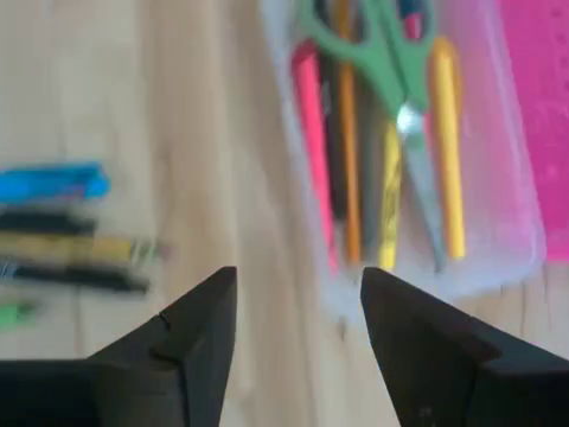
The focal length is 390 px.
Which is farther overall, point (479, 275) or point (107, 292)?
point (479, 275)

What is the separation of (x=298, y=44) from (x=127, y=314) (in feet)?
0.584

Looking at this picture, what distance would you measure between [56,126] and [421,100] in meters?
0.200

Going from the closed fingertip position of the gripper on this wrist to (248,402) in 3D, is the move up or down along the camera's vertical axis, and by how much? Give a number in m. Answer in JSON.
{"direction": "down", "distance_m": 0.088}

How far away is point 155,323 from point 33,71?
189 mm

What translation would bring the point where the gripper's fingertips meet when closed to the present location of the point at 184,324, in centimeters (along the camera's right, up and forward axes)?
(-2.3, -0.1, -4.0)

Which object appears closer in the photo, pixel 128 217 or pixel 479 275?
pixel 128 217

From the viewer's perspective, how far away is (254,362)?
218 millimetres

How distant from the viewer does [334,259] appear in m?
0.229

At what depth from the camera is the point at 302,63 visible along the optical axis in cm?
21.9

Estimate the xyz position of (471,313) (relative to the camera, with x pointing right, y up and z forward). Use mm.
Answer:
(122, -66, 257)

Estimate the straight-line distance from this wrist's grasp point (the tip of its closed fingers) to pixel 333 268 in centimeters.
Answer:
12.4

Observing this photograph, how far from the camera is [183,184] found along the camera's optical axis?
211mm

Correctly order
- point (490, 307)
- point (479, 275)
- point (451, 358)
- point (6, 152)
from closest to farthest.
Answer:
point (451, 358), point (6, 152), point (479, 275), point (490, 307)

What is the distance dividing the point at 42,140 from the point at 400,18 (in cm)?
20.6

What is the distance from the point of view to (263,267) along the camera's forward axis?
0.221m

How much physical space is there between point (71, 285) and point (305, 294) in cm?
12.7

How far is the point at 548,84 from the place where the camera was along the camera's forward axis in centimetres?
27.2

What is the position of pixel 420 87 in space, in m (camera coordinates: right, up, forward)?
(0.076, 0.071, 0.222)

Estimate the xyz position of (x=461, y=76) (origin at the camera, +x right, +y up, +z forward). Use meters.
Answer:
(0.112, 0.087, 0.250)

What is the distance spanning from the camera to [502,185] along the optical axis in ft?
0.804

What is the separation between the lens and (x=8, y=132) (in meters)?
0.189

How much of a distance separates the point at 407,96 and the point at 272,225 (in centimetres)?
10.6

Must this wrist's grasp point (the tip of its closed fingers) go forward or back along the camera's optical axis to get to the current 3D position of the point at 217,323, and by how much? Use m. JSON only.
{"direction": "back", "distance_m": 0.031}

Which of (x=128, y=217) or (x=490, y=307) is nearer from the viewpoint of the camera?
(x=128, y=217)

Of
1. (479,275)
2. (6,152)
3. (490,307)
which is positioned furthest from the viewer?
(490,307)

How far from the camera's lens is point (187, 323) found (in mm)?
70
